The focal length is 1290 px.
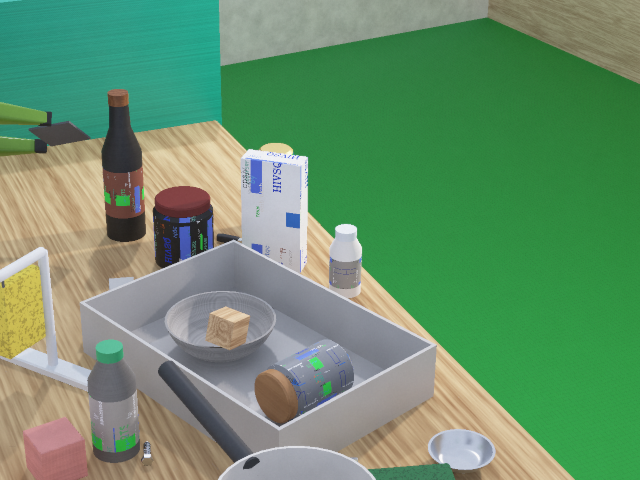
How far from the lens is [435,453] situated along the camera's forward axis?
1483mm

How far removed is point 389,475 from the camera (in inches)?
55.22

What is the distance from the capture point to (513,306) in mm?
3600

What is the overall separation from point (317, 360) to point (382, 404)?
93 mm

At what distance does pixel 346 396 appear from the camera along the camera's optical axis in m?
1.475

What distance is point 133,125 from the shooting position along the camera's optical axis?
2.341 m

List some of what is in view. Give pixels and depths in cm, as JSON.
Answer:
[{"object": "jar", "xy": [182, 224], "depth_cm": 183.3}]

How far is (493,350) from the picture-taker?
3.394 metres

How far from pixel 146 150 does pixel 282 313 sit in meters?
0.621

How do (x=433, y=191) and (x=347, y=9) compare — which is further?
(x=347, y=9)

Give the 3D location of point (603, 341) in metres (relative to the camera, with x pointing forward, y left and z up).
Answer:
(3.441, -0.758, -0.271)

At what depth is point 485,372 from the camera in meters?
3.299

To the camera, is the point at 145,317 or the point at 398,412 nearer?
the point at 398,412

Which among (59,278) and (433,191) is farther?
(433,191)

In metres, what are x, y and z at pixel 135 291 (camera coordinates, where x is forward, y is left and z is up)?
(1.707, 0.245, -0.068)

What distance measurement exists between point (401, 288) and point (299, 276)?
1.982 m

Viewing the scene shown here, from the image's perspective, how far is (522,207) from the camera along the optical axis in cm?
416.8

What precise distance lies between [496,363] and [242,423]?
1960 millimetres
